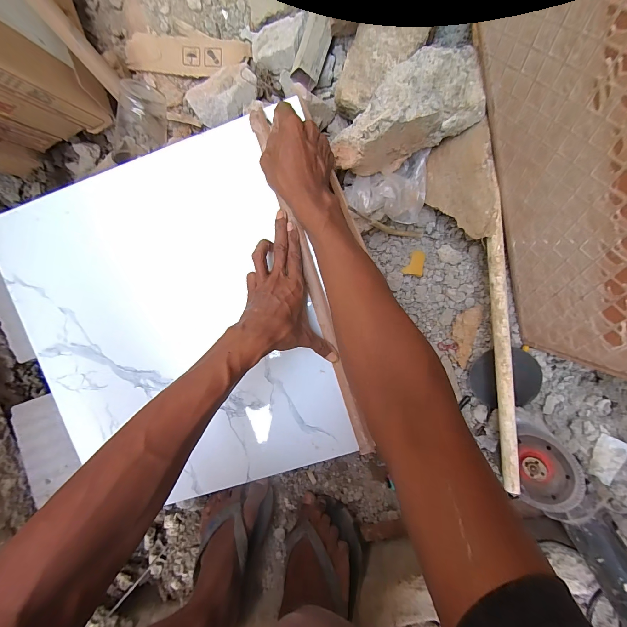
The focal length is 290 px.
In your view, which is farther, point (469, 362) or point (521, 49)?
point (469, 362)

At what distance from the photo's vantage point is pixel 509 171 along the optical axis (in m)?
0.38

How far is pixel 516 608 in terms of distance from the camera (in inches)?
5.65

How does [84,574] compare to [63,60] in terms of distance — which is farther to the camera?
[63,60]

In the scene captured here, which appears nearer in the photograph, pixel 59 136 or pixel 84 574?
pixel 84 574

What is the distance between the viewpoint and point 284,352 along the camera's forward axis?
0.43 m

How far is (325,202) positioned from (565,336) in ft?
1.18

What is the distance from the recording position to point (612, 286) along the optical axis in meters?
0.31

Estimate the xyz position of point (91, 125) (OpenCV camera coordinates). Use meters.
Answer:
(-0.351, -0.297, 0.465)

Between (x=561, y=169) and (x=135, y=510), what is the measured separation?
0.51m

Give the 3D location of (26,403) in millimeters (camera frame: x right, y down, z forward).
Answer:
(-484, 153, 496)

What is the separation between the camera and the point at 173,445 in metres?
0.24

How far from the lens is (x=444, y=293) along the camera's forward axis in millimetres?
492

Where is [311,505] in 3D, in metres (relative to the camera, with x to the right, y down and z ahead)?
(-0.004, 0.326, 0.499)

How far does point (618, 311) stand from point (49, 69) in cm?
75.1

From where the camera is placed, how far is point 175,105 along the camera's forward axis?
504mm

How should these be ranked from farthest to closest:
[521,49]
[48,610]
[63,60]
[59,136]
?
1. [59,136]
2. [63,60]
3. [521,49]
4. [48,610]

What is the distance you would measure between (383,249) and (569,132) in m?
0.27

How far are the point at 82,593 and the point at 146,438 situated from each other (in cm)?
9.3

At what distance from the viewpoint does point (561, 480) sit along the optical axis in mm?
379

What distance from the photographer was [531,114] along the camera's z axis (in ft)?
1.07

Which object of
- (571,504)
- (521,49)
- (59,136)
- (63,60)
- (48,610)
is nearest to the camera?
(48,610)

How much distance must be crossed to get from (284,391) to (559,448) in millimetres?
372
